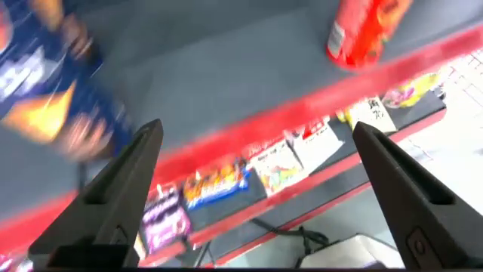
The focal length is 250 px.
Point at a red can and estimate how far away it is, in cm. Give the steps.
Position in the image: (367, 19)
Opposite edges: (335, 20), (389, 37)
Size in pixels = √((389 - 335)² + (37 - 20)²) = 57 px
Physical size ≈ 6.0 cm
Distance = focal length × physical size / size in pixels = 250 × 6.0 / 57 = 26.3 cm
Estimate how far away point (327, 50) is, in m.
0.312
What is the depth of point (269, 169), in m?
0.651
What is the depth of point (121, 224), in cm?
8.1
